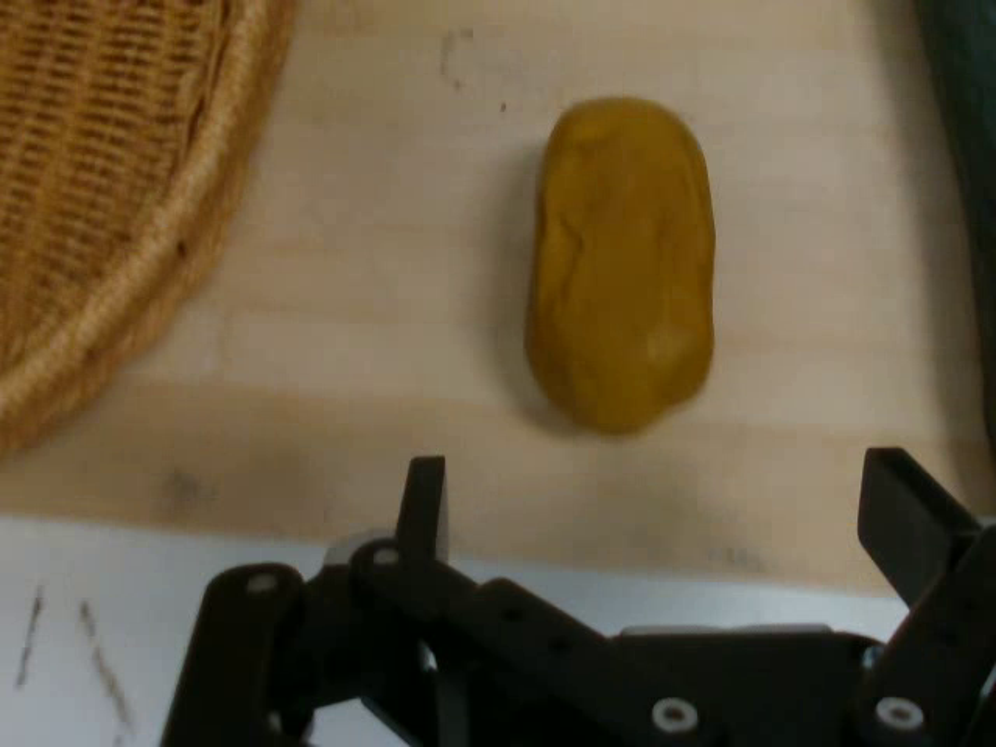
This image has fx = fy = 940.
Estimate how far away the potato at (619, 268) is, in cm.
24.8
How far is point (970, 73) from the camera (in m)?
0.27
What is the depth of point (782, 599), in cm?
26.2
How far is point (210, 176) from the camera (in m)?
0.27
